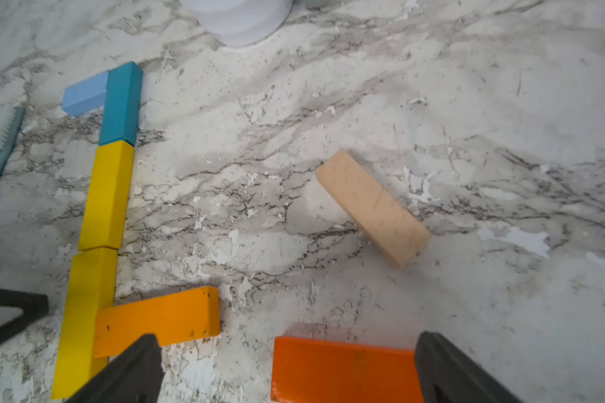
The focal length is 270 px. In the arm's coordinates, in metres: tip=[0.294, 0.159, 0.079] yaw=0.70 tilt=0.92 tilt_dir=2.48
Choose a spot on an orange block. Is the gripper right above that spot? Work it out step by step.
Orange block: at (352, 379)
Going straight down, the gripper lands at: (311, 344)
Offset right in the picture ≈ 0.020 m
Offset up in the picture ≈ -0.015 m
Picture right, in the arm's axes = (cos(yaw), sin(yaw)) = (cos(0.70), sin(0.70)) = (0.765, 0.644)
Picture up, in the arm's axes = (-sin(yaw), cos(yaw)) = (-0.644, 0.765)
Move = offset right · picture right + offset up · picture up = 0.020 · (0.765, 0.644) + (-0.015) · (-0.644, 0.765) = (0.025, 0.001) m
Goal = tip + move = (0.294, 0.159) + (0.025, 0.001) = (0.319, 0.160) m
Distance to move = √(0.025² + 0.001²) = 0.025 m
Lined up (within 0.02 m)? 0.025 ≥ 0.02, so no
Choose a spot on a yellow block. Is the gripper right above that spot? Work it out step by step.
Yellow block: at (102, 218)
Going straight down, the gripper lands at: (311, 344)
Offset right in the picture ≈ -0.168 m
Offset up in the picture ≈ 0.081 m
Picture right, in the arm's axes = (cos(yaw), sin(yaw)) = (cos(0.70), sin(0.70)) = (0.765, 0.644)
Picture up, in the arm's axes = (-sin(yaw), cos(yaw)) = (-0.644, 0.765)
Move = offset right · picture right + offset up · picture up = -0.168 · (0.765, 0.644) + 0.081 · (-0.644, 0.765) = (-0.181, -0.046) m
Goal = tip + move = (0.294, 0.159) + (-0.181, -0.046) = (0.113, 0.113) m
Distance to move = √((-0.181)² + (-0.046)²) = 0.187 m
Lined up (within 0.02 m)? 0.187 ≥ 0.02, so no
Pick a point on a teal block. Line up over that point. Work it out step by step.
Teal block: at (124, 81)
Going straight down, the gripper lands at: (311, 344)
Offset right in the picture ≈ -0.182 m
Offset up in the picture ≈ 0.219 m
Picture right, in the arm's axes = (cos(yaw), sin(yaw)) = (cos(0.70), sin(0.70)) = (0.765, 0.644)
Picture up, in the arm's axes = (-sin(yaw), cos(yaw)) = (-0.644, 0.765)
Move = offset right · picture right + offset up · picture up = -0.182 · (0.765, 0.644) + 0.219 · (-0.644, 0.765) = (-0.280, 0.050) m
Goal = tip + move = (0.294, 0.159) + (-0.280, 0.050) = (0.014, 0.209) m
Distance to move = √((-0.280)² + 0.050²) = 0.284 m
Lined up already (within 0.02 m)? 0.284 ≥ 0.02, so no
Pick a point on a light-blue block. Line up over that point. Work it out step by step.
Light-blue block: at (86, 94)
Going straight down, the gripper lands at: (311, 344)
Offset right in the picture ≈ -0.230 m
Offset up in the picture ≈ 0.215 m
Picture right, in the arm's axes = (cos(yaw), sin(yaw)) = (cos(0.70), sin(0.70)) = (0.765, 0.644)
Picture up, in the arm's axes = (-sin(yaw), cos(yaw)) = (-0.644, 0.765)
Move = offset right · picture right + offset up · picture up = -0.230 · (0.765, 0.644) + 0.215 · (-0.644, 0.765) = (-0.314, 0.016) m
Goal = tip + move = (0.294, 0.159) + (-0.314, 0.016) = (-0.020, 0.175) m
Distance to move = √((-0.314)² + 0.016²) = 0.314 m
Lined up already (within 0.02 m)? 0.314 ≥ 0.02, so no
